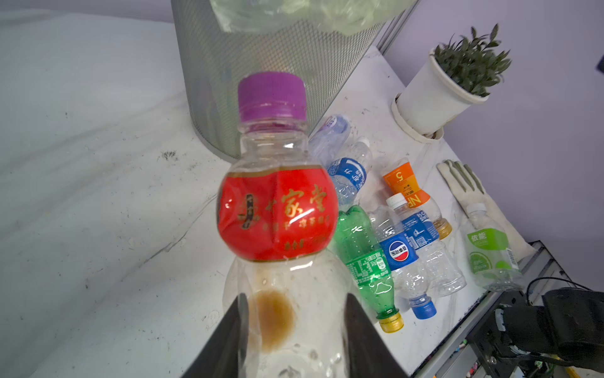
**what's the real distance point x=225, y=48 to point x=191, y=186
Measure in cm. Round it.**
A straight line from point x=225, y=48 to point x=191, y=186 would be 19 cm long.

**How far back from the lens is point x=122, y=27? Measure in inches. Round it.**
The z-distance from the camera to point x=122, y=27 is 16 in.

